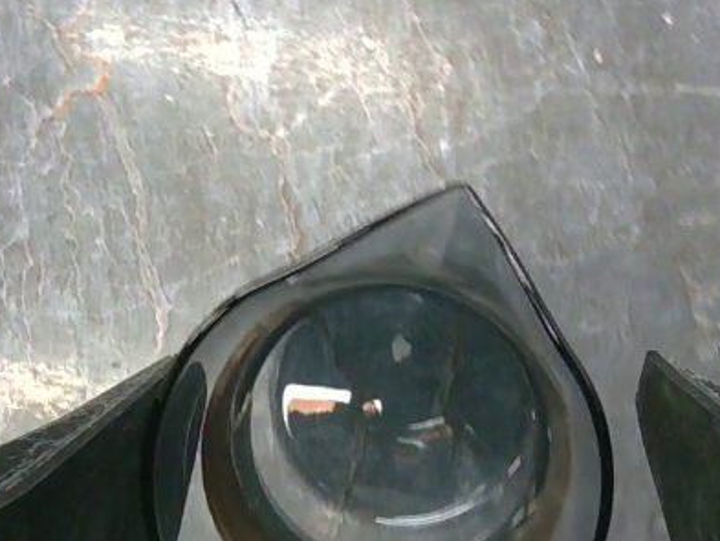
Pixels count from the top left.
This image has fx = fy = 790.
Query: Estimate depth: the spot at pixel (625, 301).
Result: about 244 mm
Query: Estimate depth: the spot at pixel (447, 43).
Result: about 255 mm
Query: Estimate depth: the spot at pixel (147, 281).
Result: about 259 mm
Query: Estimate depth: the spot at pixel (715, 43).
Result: about 246 mm
